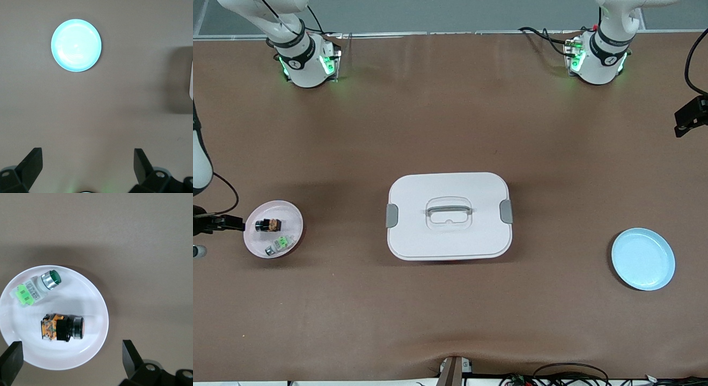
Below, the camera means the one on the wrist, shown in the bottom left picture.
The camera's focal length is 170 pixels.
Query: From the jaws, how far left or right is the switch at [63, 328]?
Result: left by 2.0 cm
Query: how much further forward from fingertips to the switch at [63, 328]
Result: 10.0 cm
